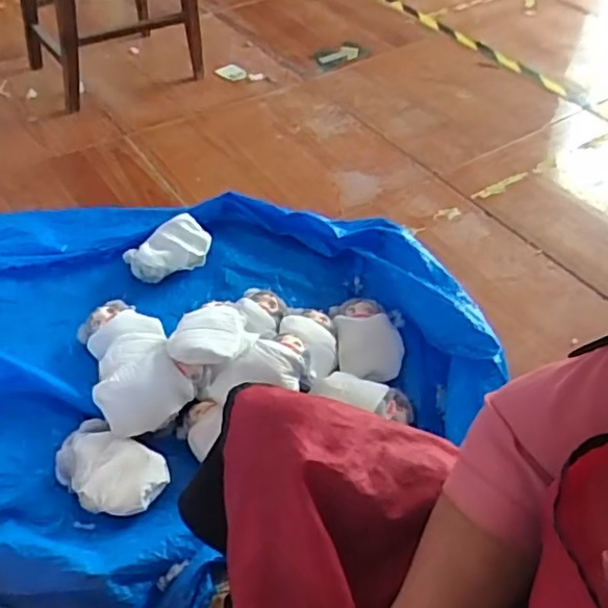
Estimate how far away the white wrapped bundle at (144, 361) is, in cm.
112.5
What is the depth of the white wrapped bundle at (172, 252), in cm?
137.3
